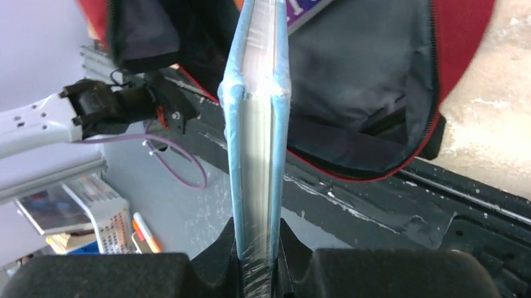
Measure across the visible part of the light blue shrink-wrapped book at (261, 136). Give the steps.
Physical size ≈ 1.3 cm
Endpoints: (225, 136), (287, 136)
Size in pixels = 287 − 225 = 62 px
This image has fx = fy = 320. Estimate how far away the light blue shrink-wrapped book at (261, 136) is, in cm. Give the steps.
Depth = focal length × physical size ÷ size in pixels = 320 × 1.3 ÷ 62 = 6.7 cm
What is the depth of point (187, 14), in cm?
37.6
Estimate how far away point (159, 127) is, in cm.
59.6
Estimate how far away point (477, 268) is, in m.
0.033
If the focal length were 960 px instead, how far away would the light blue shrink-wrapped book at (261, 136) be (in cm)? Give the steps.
Depth = focal length × physical size ÷ size in pixels = 960 × 1.3 ÷ 62 = 20.1 cm
